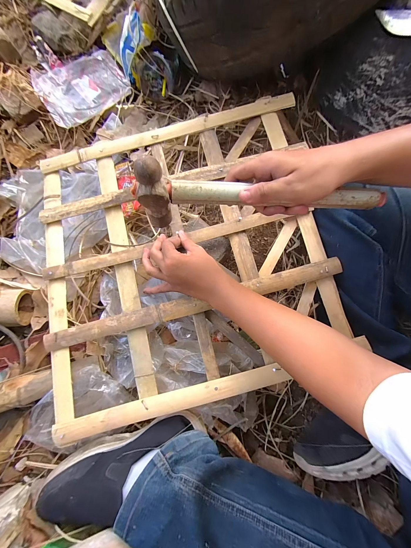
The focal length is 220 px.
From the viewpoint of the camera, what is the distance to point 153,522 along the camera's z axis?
26.7cm

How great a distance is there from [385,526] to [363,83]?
0.756m

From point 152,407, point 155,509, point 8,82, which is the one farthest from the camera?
point 8,82

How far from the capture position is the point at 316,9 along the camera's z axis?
0.340 metres

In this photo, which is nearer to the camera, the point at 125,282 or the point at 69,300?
the point at 125,282

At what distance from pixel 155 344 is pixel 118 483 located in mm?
192

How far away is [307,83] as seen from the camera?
539 millimetres

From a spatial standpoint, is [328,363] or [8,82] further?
[8,82]

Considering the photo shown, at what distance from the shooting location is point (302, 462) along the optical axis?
0.335 m

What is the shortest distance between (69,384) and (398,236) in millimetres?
593

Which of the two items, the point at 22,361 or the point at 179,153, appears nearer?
the point at 22,361

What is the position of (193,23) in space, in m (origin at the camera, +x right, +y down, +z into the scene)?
(-0.022, -0.467, 0.402)

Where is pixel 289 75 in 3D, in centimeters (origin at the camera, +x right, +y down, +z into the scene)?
(21.0, -49.6, 53.8)

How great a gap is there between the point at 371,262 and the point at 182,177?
1.190ft

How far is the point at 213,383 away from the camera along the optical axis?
34.5 centimetres

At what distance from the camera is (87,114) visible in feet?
1.828

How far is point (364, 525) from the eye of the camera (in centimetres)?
27.7

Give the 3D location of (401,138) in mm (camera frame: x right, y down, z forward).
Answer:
(199, -137, 219)

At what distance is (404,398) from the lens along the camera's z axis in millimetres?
196

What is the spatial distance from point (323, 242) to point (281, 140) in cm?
21.4

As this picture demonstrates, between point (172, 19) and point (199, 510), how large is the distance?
0.812 m

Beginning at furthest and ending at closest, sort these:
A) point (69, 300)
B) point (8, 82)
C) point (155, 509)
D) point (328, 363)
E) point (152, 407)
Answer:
point (8, 82), point (69, 300), point (152, 407), point (155, 509), point (328, 363)

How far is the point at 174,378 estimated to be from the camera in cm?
39.7
